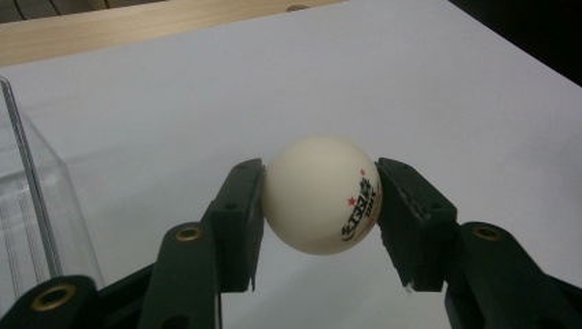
> Ignore everything else; how wide is the white ball in inches?
1.3 in
